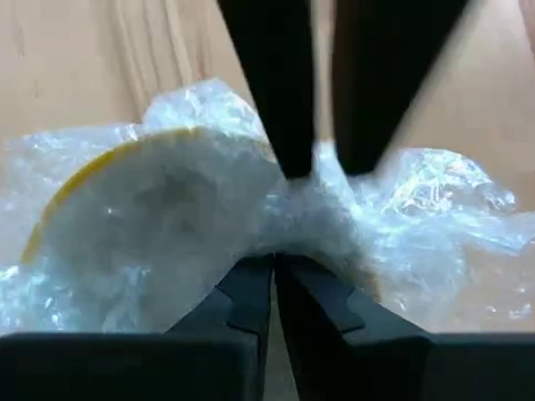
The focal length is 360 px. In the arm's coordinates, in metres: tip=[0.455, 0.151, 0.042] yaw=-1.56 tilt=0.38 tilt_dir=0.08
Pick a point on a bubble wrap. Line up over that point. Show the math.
Bubble wrap: pixel (234, 218)
Where the gripper would land: (276, 245)
Error right in the image ≈ -0.014 m
Error up in the image ≈ 0.013 m
Image right, in the arm's axes = (cos(yaw), sin(yaw)) = (cos(-1.56), sin(-1.56)) = (0.011, -1.000)
Image up, in the arm's axes = (-sin(yaw), cos(yaw)) = (1.000, 0.011)
Move = error right × image right + error up × image up = -0.014 × (0.011, -1.000) + 0.013 × (1.000, 0.011) = (0.013, 0.014) m
Target = tip + move = (0.455, 0.151) + (0.013, 0.014) = (0.468, 0.165) m
Distance to move = √(0.013² + 0.014²) = 0.019 m
Already lined up (within 0.02 m)? 0.019 < 0.02, so yes
